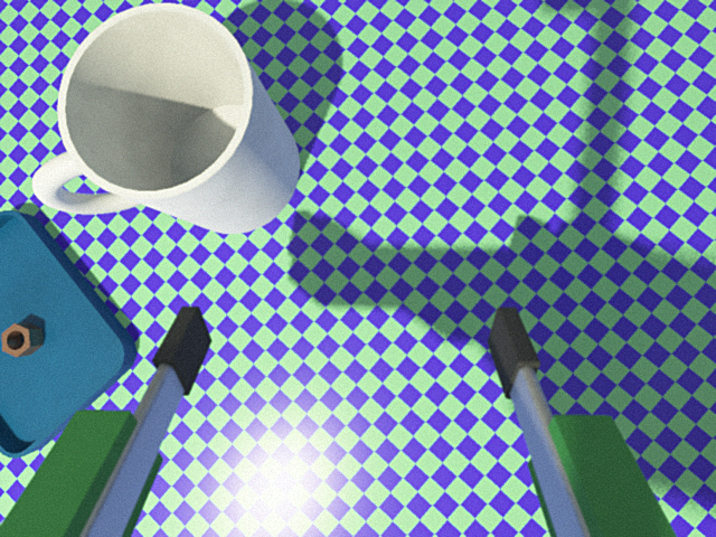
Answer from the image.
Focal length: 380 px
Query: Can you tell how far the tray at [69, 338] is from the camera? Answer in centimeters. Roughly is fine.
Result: I'd say 21 cm.
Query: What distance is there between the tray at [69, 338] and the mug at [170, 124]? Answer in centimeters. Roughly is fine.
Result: It comes to 13 cm.
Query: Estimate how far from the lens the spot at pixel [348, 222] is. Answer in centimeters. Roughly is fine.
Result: Its depth is about 21 cm.
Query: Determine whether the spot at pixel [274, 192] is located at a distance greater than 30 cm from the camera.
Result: No.
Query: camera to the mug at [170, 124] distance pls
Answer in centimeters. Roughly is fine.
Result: Somewhere near 21 cm.
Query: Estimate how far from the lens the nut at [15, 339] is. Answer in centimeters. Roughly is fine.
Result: 21 cm or so.
